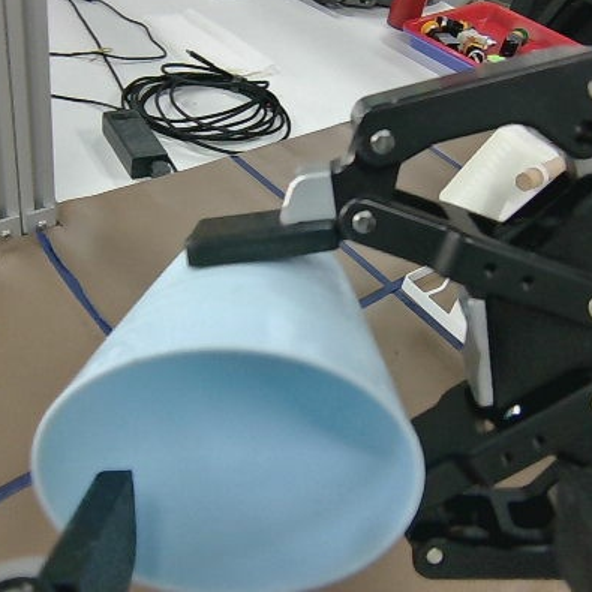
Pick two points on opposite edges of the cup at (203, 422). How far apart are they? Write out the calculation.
True size ≈ 7.4 cm
Opposite edges: (42, 422), (408, 422)
Size in pixels = 408 - 42 = 366 px
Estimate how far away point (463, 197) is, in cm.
57.4
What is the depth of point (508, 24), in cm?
138.7
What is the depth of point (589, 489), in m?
0.134
